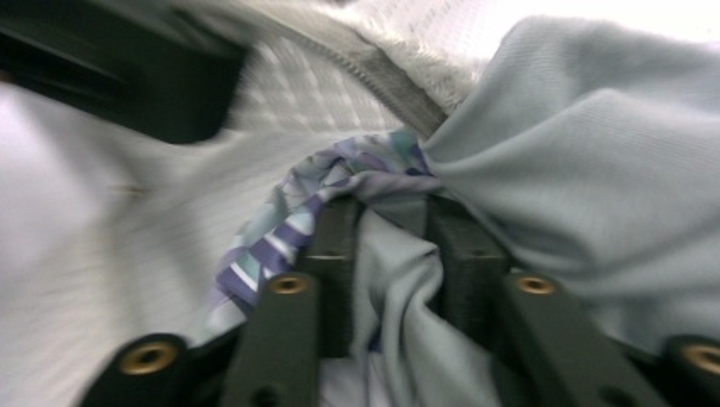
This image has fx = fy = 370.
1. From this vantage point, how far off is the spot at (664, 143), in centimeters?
About 6.9 centimeters.
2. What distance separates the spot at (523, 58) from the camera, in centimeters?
About 7.4 centimeters.
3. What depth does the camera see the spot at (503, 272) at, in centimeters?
About 7.1 centimeters.
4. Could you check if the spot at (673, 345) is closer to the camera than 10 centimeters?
Yes.
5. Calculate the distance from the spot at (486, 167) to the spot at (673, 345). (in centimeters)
About 4.4 centimeters.
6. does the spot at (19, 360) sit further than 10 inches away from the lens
No.
